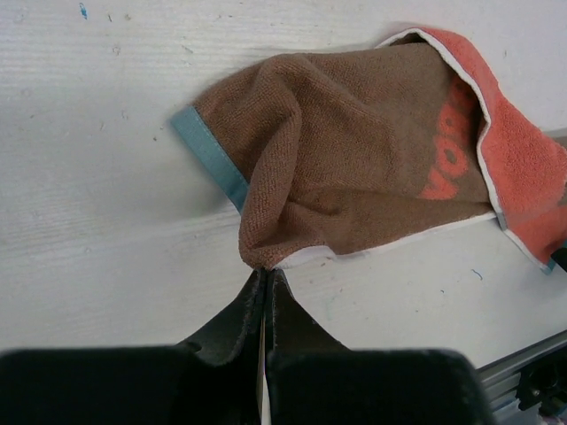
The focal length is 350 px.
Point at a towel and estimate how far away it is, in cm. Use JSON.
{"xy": [351, 152], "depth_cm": 21.5}
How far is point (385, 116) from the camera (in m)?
0.22
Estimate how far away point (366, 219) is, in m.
0.25
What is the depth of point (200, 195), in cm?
20.4
